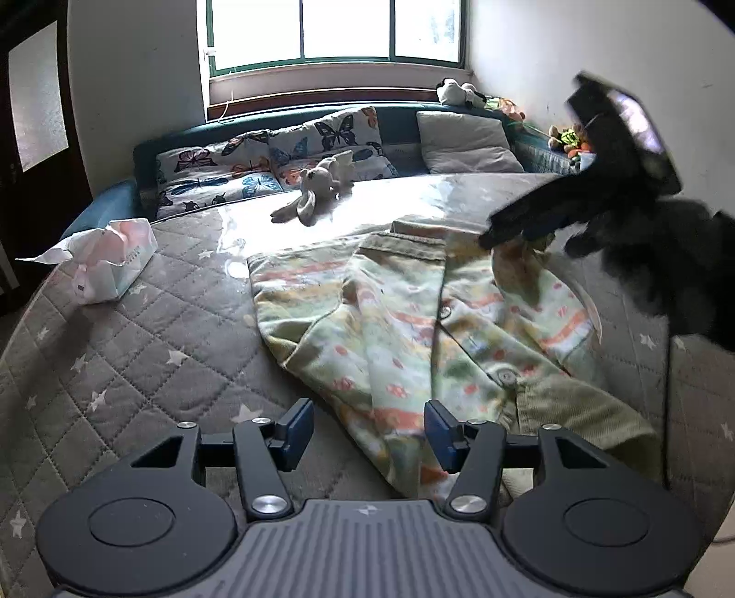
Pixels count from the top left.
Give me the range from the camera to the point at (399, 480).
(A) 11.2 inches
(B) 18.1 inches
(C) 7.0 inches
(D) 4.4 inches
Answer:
(C)
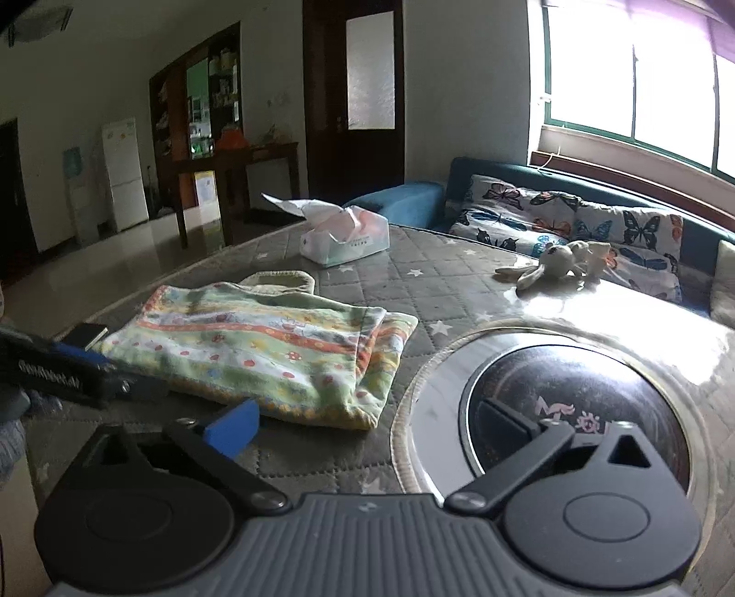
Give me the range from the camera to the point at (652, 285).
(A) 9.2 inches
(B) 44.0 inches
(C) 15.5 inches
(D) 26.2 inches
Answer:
(B)
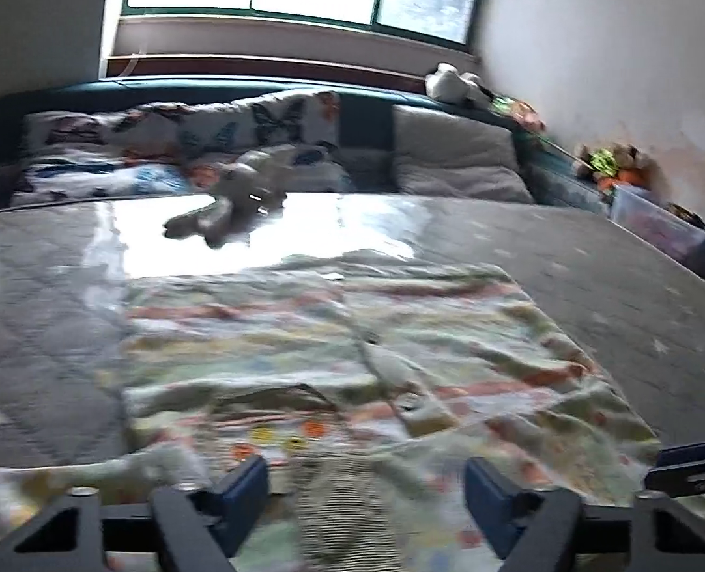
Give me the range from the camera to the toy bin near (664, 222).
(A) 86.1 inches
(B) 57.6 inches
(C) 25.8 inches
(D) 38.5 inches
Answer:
(B)
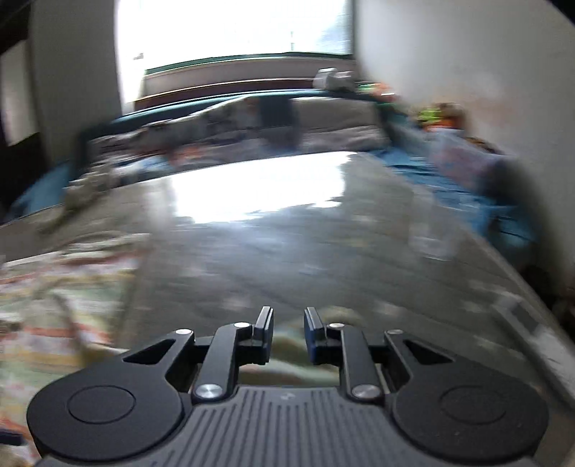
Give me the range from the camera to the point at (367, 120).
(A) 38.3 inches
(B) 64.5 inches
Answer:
(B)
